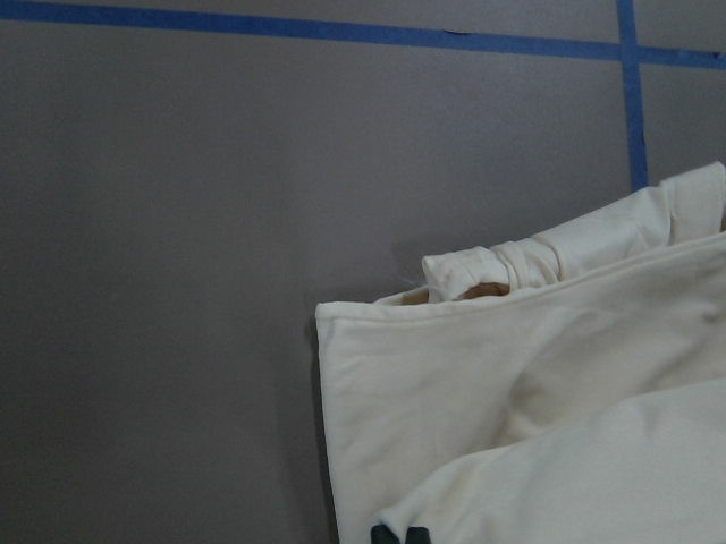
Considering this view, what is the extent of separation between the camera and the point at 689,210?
267 mm

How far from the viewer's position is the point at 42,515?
222 millimetres

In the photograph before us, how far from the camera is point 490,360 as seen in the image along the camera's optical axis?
9.46 inches

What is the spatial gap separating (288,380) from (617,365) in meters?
0.155

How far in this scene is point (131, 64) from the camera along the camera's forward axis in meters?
0.254

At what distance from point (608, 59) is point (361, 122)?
0.458 ft

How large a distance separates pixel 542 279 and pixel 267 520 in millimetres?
165

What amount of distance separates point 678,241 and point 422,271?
0.423 ft

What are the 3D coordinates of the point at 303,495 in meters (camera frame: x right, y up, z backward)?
(-0.027, -0.098, -0.234)

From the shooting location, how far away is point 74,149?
24.5 centimetres

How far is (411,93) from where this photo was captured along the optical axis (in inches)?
10.51

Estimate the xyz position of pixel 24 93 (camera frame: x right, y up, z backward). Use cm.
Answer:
(-15.9, 8.5, -24.6)

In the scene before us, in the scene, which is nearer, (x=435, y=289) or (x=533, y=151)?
(x=435, y=289)

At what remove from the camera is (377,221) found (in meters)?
0.256

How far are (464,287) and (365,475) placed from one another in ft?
0.306

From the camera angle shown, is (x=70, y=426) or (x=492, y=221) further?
(x=492, y=221)

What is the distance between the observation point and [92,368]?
0.763ft

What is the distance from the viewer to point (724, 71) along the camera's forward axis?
0.947ft

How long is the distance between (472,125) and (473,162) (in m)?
0.020

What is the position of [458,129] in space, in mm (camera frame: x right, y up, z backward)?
(48, 74, -267)

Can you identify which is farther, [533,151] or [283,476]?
[533,151]
